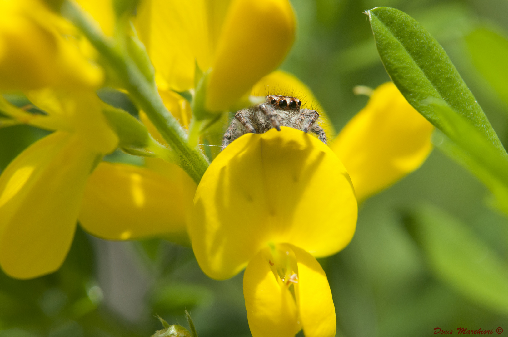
Depth of the green leaf at 425,70 from the viewer? Don't use digits.
Answer:
Five centimetres
